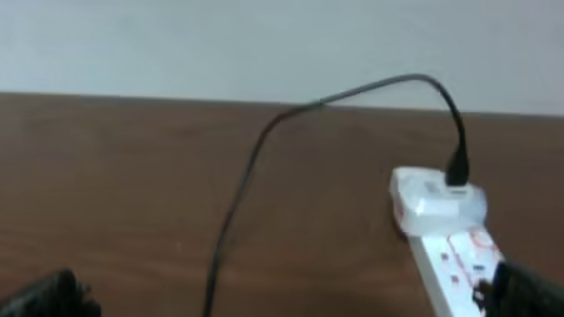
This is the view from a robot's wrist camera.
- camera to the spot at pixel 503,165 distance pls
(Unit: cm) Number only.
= 45.5
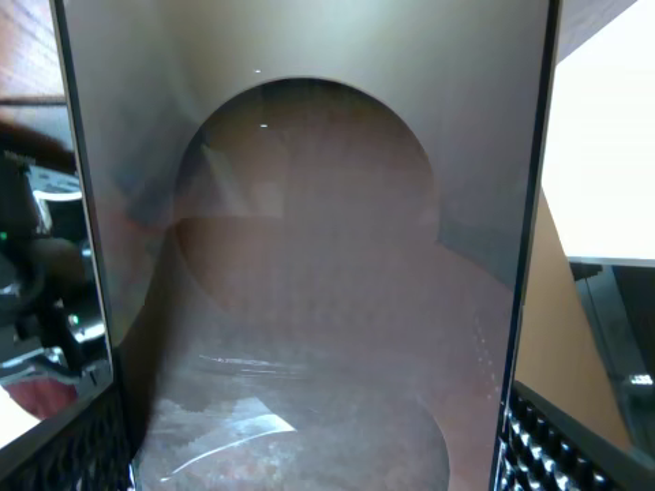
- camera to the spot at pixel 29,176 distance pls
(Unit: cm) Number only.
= 41.6
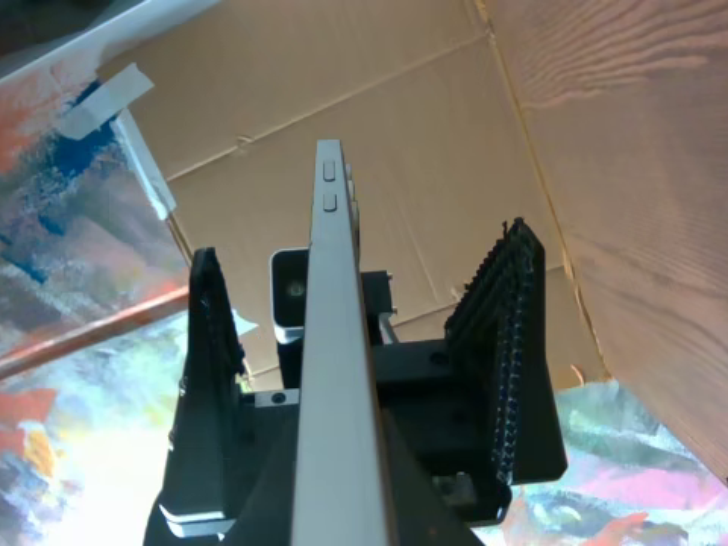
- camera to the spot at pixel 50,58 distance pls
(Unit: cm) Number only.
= 77.0
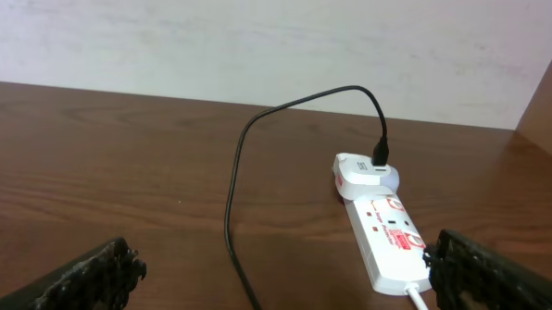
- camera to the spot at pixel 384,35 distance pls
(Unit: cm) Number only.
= 54.9
